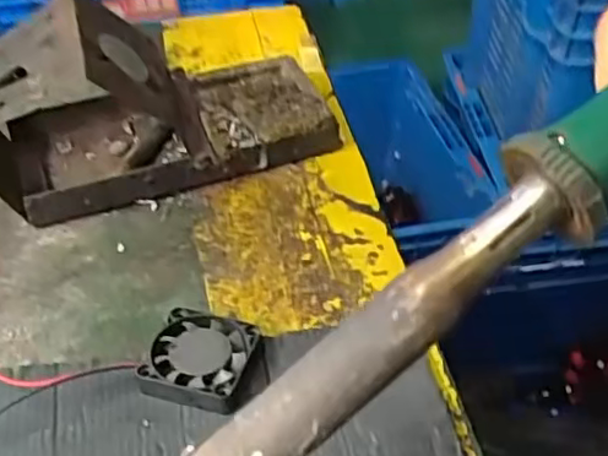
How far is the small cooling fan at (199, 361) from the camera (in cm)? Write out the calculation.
Endpoints: (151, 344), (249, 372)
Real size ≈ 4.1 cm
Size in pixels = √((249 − 151)² + (372 − 344)²) = 102 px
Focal length ≈ 760 px
Depth = focal length × real size / size in pixels = 760 × 4.1 / 102 = 30.5 cm
